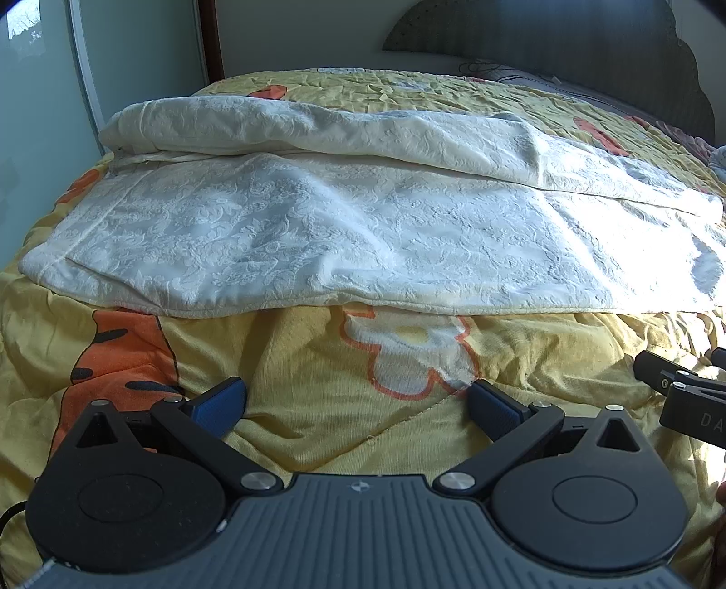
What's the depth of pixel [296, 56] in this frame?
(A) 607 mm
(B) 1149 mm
B
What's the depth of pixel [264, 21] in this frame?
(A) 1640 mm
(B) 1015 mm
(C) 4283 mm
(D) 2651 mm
B
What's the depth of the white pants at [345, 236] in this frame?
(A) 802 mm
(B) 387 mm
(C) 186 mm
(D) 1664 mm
C
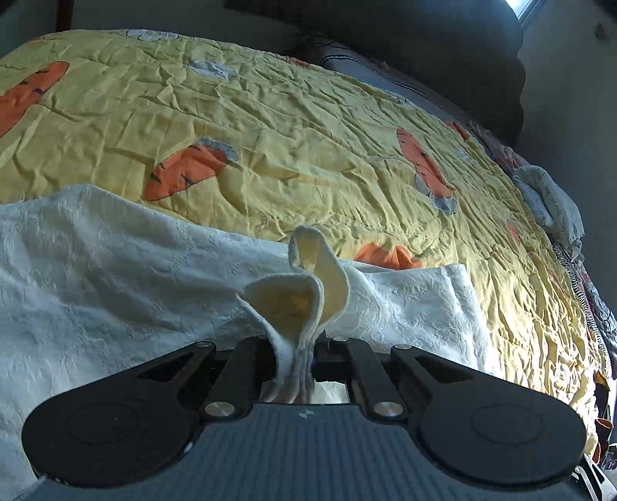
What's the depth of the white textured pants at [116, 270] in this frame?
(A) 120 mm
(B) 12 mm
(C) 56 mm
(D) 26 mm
A
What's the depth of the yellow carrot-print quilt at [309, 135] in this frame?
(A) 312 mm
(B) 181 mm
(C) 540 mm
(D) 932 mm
A
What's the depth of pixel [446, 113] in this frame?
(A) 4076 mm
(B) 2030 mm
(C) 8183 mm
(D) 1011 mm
D
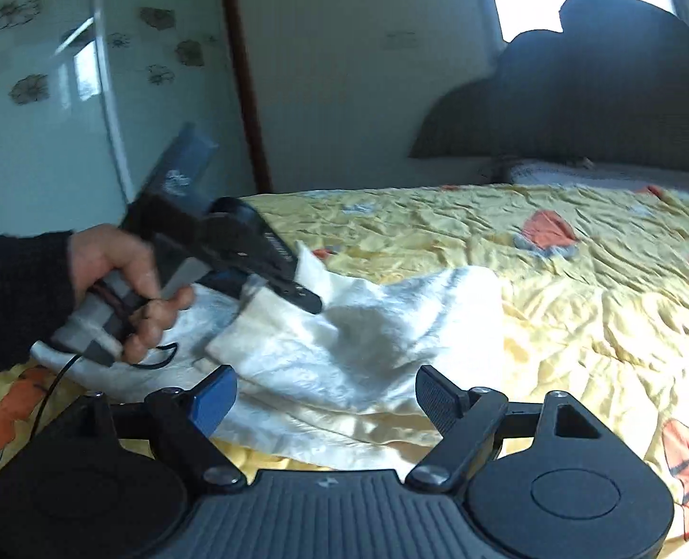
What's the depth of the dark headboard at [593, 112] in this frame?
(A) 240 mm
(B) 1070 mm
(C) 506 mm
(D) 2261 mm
B
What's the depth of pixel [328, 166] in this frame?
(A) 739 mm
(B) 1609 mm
B
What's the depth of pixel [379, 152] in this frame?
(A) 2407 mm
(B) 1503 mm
B
